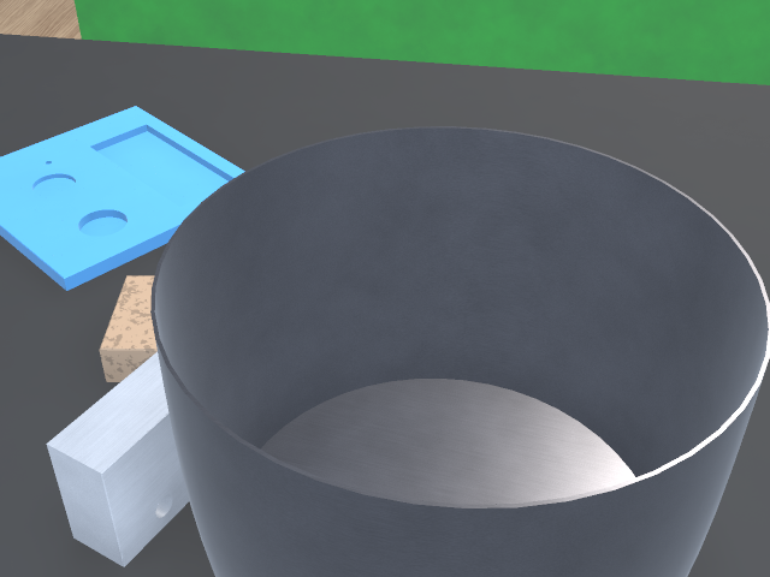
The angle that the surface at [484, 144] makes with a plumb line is 0°.
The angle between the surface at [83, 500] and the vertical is 0°.
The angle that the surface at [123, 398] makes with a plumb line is 90°.
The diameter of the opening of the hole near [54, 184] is 3 centimeters.
